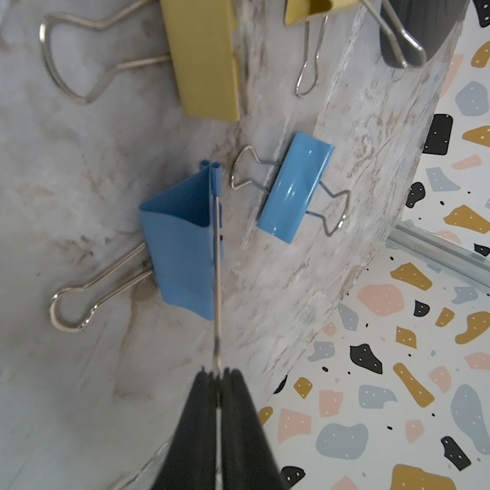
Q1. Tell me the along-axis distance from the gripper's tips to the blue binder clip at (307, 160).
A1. 8.6 cm.

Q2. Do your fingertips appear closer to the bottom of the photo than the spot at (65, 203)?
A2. Yes.

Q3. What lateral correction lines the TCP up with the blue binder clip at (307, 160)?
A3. Right 4.1 cm.

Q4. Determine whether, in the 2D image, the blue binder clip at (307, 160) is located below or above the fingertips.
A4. Above.

